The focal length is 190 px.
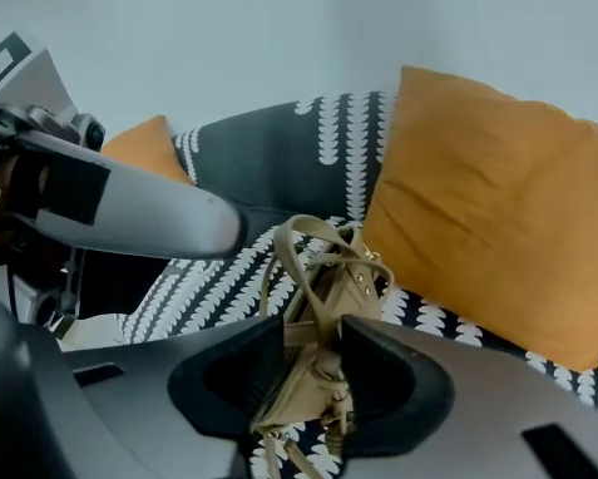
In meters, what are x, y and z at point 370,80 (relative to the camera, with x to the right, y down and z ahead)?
(0.164, -0.364, 0.336)

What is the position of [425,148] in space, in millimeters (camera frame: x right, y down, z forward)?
(188, -132, 230)

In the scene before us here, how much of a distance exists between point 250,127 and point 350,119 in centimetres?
31.0

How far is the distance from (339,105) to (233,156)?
0.386 meters

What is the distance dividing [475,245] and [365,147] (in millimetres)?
295

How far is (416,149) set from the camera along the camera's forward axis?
240mm

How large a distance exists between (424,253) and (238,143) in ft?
1.942

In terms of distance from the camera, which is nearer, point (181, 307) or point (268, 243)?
point (181, 307)

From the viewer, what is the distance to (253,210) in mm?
660

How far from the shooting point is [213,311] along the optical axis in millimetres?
364

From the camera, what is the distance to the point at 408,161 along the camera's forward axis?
0.254 meters

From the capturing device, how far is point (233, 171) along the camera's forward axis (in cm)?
62.3

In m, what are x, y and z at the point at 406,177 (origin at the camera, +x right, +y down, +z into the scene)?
(0.166, -0.094, 0.258)

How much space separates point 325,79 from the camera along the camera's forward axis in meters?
0.375

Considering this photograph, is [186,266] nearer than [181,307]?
No

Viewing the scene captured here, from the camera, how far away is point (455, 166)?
0.201 metres

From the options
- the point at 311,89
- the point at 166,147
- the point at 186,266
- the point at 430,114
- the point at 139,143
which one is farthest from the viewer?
the point at 166,147

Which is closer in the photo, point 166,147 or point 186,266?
point 186,266

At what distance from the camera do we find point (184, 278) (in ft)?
1.458

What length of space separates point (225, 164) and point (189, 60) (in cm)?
41.2

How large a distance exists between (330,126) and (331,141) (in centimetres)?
3.6

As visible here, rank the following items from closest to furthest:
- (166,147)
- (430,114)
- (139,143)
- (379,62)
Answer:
(430,114) < (379,62) < (139,143) < (166,147)

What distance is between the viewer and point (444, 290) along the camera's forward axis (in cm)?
25.0
